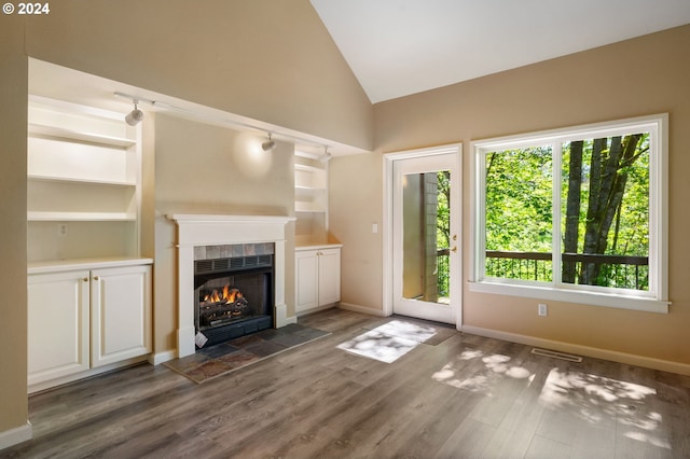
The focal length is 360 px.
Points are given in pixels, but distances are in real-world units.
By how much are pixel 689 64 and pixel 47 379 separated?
561 cm

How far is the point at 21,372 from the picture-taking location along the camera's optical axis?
2084 millimetres

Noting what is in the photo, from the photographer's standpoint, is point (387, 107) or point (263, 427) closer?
point (263, 427)

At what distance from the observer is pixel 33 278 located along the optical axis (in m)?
2.56

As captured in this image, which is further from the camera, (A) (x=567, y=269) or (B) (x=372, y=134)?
(B) (x=372, y=134)

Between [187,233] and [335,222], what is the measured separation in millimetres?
2389

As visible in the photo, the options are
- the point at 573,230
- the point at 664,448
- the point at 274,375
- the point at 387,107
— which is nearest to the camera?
the point at 664,448

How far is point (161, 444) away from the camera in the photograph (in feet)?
6.70

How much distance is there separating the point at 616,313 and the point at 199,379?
3.67 metres

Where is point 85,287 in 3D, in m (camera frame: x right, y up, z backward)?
(-2.04, -0.45, -2.81)

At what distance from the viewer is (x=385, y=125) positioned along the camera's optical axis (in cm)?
477

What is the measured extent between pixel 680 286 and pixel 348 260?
3520 millimetres

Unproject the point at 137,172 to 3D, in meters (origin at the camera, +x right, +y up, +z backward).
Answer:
(-1.95, 0.53, -3.37)

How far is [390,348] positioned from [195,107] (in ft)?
9.42

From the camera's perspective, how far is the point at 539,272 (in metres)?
3.78

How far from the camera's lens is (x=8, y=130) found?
2023 millimetres

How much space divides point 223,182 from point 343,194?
1933mm

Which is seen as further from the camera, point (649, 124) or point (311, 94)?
point (311, 94)

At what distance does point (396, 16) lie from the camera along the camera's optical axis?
362 cm

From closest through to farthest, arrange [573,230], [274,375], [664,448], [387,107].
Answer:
1. [664,448]
2. [274,375]
3. [573,230]
4. [387,107]

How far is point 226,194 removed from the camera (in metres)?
3.76

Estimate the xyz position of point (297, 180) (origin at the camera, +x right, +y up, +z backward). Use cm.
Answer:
(-72, 73, -535)

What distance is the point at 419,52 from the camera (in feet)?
12.9
